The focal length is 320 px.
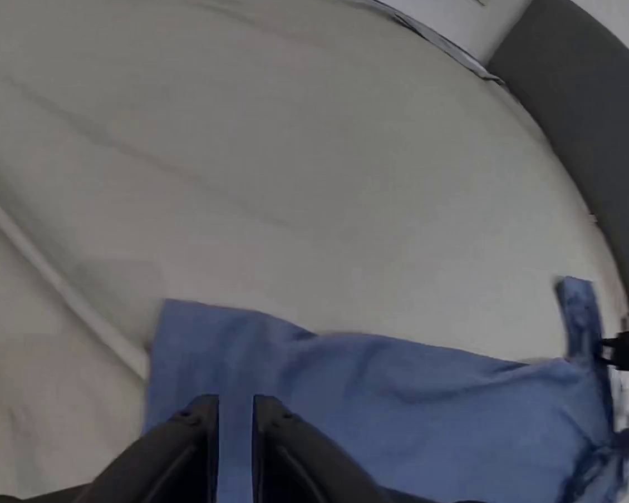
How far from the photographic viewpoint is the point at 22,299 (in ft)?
0.369

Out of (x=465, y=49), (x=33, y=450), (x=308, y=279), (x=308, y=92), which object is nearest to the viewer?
(x=33, y=450)

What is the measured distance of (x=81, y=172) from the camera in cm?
16.0

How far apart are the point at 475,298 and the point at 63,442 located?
12.49 inches

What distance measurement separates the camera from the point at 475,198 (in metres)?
0.360

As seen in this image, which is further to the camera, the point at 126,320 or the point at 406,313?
the point at 406,313

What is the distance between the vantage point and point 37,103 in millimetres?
166

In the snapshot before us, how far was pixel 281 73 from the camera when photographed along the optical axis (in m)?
0.311

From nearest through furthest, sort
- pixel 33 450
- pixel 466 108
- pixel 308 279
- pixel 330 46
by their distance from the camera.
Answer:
pixel 33 450 < pixel 308 279 < pixel 330 46 < pixel 466 108

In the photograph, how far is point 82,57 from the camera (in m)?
0.209

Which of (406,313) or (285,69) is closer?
(406,313)

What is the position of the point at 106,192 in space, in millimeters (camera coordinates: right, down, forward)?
(-125, -38, 162)

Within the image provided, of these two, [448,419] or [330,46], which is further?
[330,46]

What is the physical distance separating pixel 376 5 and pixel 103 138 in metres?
0.883

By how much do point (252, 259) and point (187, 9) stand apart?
1.257 ft

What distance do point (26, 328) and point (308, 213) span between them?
191 millimetres

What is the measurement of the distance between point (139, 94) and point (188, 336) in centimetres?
20.3

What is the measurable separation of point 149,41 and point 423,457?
0.444 m

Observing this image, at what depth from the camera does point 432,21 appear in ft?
3.115

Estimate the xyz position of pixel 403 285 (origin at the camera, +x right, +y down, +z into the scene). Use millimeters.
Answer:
(67, 25, 233)

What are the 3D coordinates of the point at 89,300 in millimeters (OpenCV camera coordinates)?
(-112, 25, 131)

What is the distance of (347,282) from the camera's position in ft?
0.691

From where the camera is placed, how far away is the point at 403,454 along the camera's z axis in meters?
0.175
